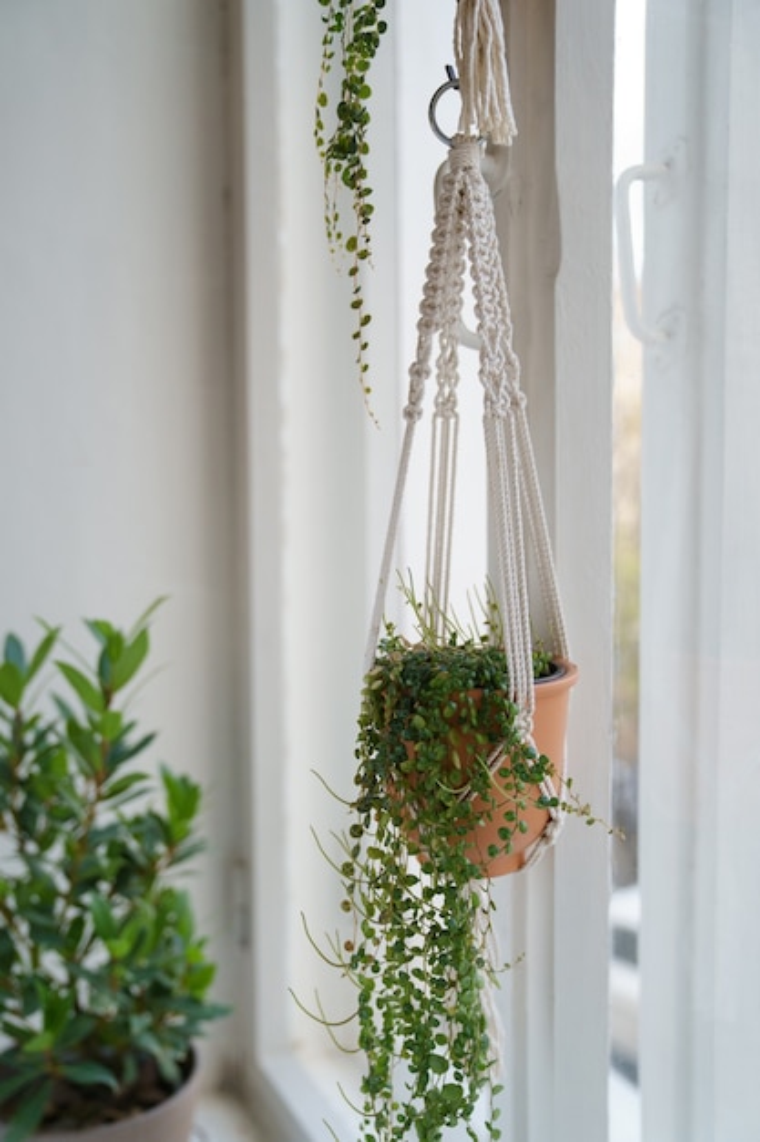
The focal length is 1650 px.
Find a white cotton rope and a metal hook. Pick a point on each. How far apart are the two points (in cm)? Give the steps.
White cotton rope: pixel (498, 427), depth ≈ 104.2 cm
Metal hook: pixel (436, 101), depth ≈ 113.1 cm
Gap across the image ≈ 23.4 cm
Depth gap = 113.1 - 104.2 = 8.9 cm
Distance = sqrt(gap across the image^2 + depth gap^2) = sqrt(23.4^2 + 8.9^2) = 25.0 cm
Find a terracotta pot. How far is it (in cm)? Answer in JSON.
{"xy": [531, 814], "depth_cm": 105.7}
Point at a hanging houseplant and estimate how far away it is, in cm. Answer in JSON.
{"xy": [440, 867], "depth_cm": 103.5}
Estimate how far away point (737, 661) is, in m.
1.06
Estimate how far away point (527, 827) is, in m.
1.05
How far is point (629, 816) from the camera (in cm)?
118.7
